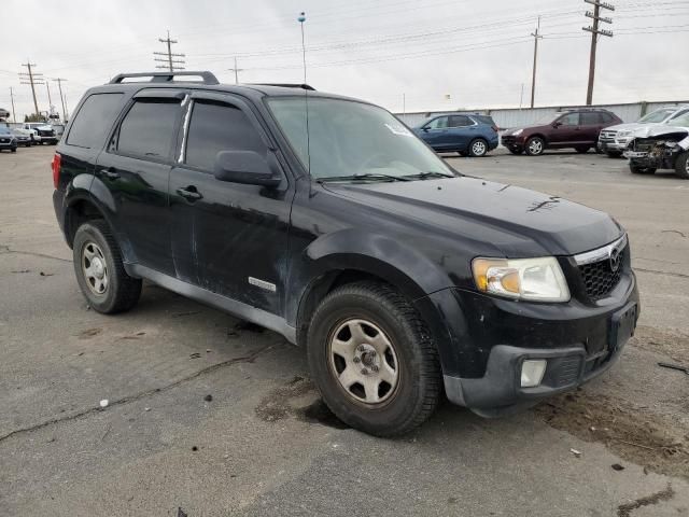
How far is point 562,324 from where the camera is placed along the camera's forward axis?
2574 millimetres

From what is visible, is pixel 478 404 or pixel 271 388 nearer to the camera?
pixel 478 404

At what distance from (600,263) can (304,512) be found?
1.84 m

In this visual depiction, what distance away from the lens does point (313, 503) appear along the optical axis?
2.47 metres

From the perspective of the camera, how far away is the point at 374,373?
2930 mm

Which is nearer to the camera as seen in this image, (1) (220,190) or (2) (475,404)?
(2) (475,404)

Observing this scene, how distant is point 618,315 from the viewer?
9.31 feet

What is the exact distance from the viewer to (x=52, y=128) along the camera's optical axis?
40.5 m

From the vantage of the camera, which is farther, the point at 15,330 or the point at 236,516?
the point at 15,330

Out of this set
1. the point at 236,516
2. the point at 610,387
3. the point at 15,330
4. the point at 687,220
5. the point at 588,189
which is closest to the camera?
the point at 236,516

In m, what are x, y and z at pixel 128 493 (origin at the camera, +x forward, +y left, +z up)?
(2.53, 0.94, -1.03)

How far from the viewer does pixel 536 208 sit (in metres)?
3.21

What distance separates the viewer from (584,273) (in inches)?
109

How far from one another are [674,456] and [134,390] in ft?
9.74

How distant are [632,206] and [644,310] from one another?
6.19 meters

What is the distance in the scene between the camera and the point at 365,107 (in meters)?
4.33

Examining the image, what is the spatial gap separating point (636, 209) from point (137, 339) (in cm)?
878

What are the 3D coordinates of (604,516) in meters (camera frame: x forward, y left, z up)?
(2.39, -1.07, -1.06)

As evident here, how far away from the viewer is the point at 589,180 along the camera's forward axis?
578 inches

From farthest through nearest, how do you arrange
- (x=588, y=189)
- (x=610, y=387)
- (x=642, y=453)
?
1. (x=588, y=189)
2. (x=610, y=387)
3. (x=642, y=453)

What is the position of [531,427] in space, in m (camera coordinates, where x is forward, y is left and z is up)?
(3.11, -1.00, -0.91)

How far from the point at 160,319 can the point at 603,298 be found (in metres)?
3.40

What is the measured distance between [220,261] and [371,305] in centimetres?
125
